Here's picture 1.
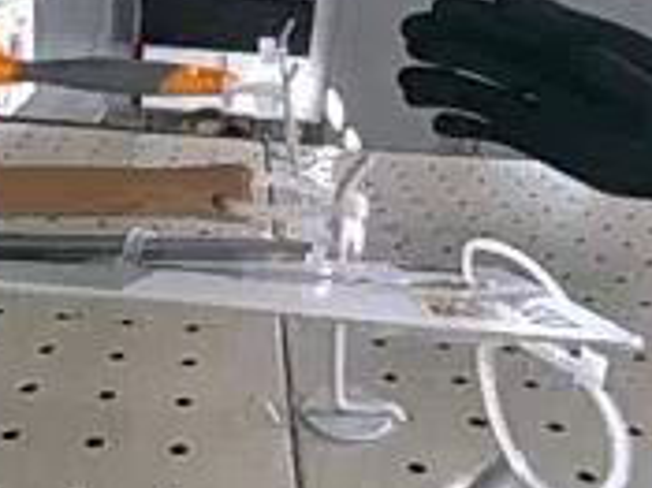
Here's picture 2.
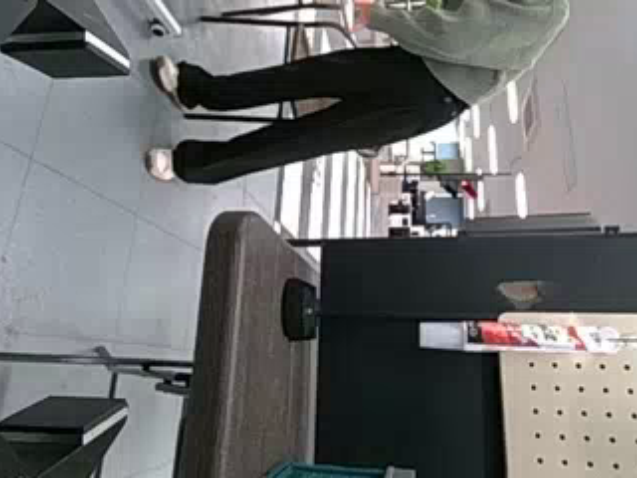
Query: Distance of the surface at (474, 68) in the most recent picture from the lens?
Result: about 112.8 centimeters
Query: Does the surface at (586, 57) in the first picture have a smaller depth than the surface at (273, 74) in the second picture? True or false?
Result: true
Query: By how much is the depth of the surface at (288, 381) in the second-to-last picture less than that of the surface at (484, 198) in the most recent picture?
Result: 584.7 centimeters
